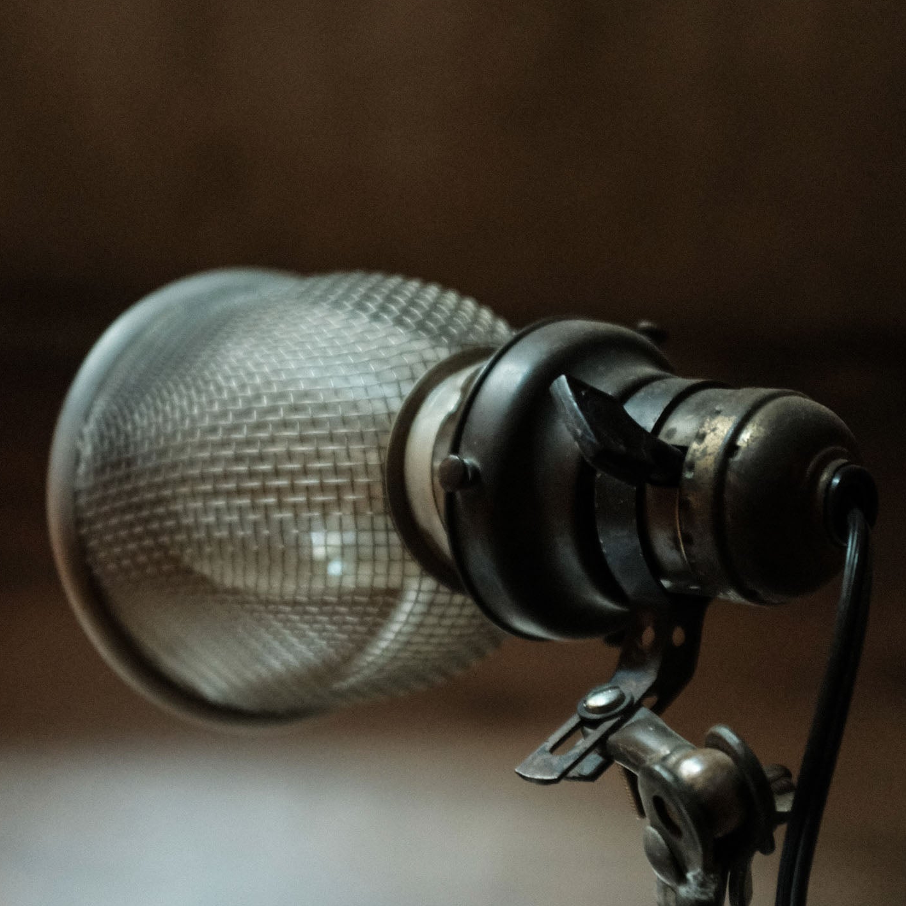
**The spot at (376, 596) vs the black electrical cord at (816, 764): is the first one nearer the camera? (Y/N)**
N

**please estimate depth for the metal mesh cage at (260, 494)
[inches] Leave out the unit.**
22.1

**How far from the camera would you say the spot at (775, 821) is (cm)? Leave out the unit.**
50.0

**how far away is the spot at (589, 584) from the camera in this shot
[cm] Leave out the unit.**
52.2

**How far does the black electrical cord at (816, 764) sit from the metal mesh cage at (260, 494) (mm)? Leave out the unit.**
181

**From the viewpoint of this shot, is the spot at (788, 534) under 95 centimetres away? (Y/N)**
Y

